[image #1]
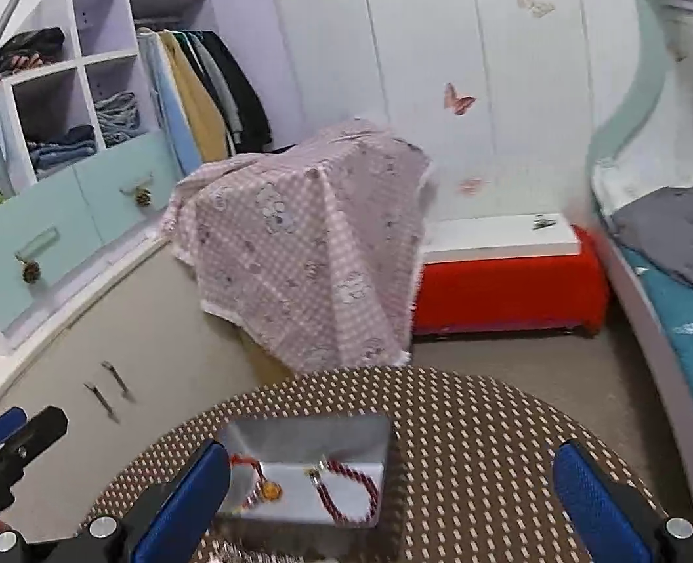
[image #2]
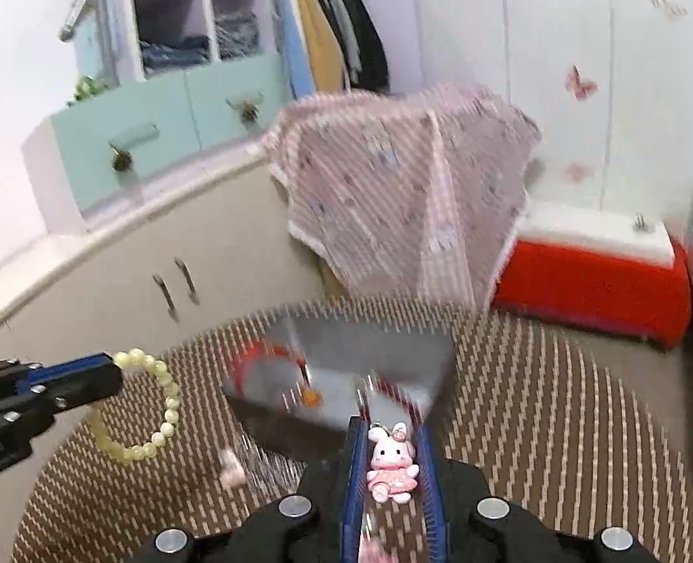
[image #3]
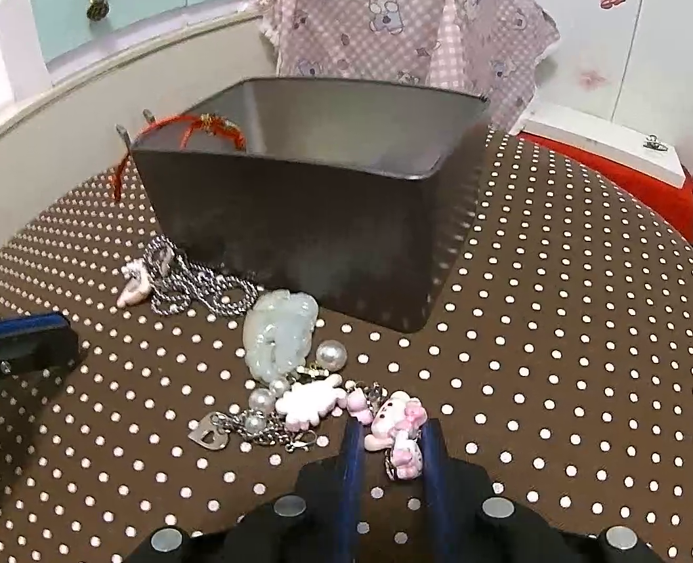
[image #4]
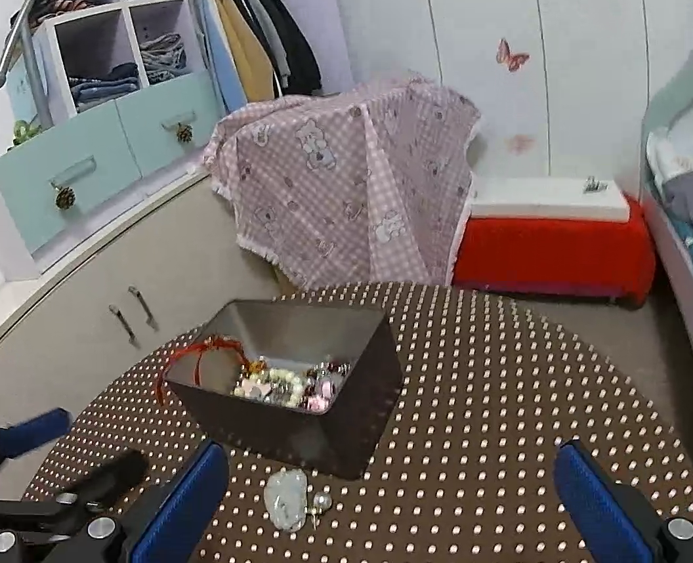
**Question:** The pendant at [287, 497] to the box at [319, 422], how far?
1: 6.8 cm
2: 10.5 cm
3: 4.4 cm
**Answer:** 1

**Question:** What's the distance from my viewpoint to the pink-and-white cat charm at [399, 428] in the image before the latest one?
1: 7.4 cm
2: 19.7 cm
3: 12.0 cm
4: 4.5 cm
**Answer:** 3

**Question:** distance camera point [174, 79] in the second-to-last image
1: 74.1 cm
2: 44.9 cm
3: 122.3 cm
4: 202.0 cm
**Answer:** 1

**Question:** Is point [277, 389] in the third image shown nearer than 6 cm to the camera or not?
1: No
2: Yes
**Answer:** 1

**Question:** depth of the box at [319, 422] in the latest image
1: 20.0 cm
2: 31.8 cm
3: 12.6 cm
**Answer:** 1

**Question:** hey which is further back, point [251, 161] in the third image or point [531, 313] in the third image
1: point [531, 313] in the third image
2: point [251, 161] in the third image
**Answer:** 1

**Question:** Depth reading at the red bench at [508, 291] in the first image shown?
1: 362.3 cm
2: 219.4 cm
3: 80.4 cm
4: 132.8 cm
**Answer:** 4

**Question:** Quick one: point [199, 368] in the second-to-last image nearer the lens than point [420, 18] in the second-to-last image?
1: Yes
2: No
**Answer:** 1

